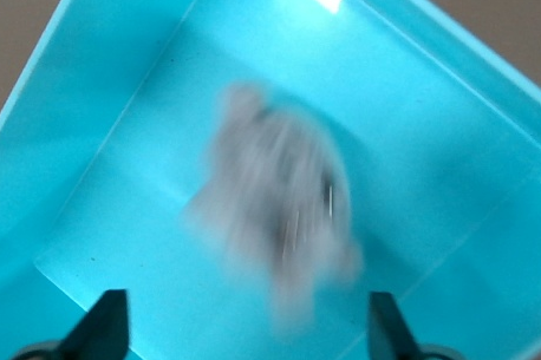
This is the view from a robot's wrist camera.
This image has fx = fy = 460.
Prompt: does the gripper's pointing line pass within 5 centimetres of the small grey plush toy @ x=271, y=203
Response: Yes

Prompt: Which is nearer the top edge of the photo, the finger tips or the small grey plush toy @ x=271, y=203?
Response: The small grey plush toy @ x=271, y=203

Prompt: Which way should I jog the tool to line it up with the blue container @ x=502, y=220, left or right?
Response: Right

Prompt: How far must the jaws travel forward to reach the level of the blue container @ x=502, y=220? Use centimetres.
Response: 9.9 centimetres

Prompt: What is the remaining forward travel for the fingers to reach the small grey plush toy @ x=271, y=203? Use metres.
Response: 0.113 metres

